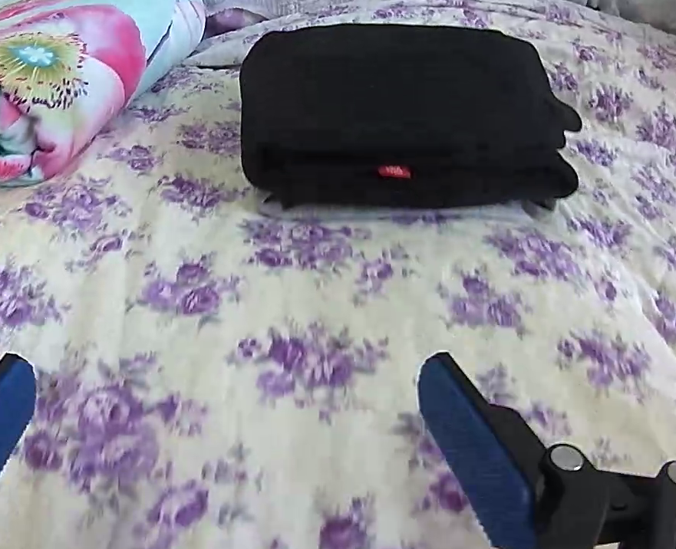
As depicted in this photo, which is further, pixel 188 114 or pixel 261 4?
pixel 261 4

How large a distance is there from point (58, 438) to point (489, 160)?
297mm

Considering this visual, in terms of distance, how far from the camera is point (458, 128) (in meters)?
0.30

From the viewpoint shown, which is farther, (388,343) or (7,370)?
(388,343)

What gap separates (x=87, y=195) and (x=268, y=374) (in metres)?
0.19

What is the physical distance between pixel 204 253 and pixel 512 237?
0.670 feet

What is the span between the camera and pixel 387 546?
0.484 feet

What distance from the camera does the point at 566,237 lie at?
1.059 ft

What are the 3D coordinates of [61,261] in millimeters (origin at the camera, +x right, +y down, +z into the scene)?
(-152, -5, 228)

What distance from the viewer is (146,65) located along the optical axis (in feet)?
1.32

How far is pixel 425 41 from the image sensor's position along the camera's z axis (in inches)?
14.18

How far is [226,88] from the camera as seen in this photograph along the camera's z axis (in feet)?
1.58

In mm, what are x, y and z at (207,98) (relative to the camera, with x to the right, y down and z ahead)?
(-133, -186, 459)

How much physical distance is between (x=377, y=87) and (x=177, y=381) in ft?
0.79

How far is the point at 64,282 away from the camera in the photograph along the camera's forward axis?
0.22m

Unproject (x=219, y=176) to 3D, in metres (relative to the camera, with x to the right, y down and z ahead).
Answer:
(-0.087, -0.073, 0.338)

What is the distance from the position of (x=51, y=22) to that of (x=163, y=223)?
232 mm

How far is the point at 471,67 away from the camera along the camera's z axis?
34.3cm

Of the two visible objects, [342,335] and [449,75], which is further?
[449,75]

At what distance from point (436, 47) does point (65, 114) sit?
0.30m

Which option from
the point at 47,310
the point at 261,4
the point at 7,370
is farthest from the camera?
the point at 261,4

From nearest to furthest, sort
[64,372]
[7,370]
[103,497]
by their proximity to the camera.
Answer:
[7,370]
[103,497]
[64,372]

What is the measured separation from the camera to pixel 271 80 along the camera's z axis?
0.33 meters
